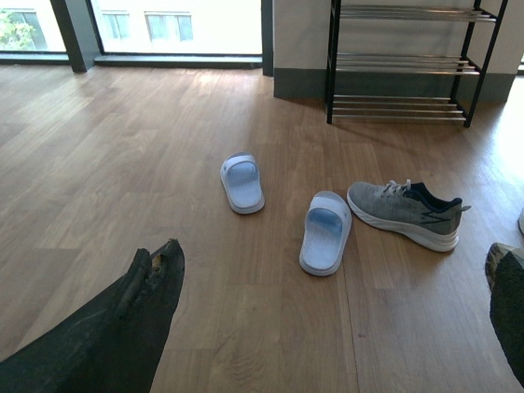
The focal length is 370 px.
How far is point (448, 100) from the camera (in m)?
1.474
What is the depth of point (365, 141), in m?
1.176
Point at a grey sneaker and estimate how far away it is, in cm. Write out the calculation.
Location: (406, 210)
Edges: (351, 186), (456, 228)
Size in pixels = √((456 - 351)² + (228 - 186)²) = 113 px
Real size ≈ 25.4 cm
Depth = focal length × real size / size in pixels = 370 × 25.4 / 113 = 83.2 cm
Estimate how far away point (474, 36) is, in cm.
135.2
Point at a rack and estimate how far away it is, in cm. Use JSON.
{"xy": [446, 108], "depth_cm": 141.0}
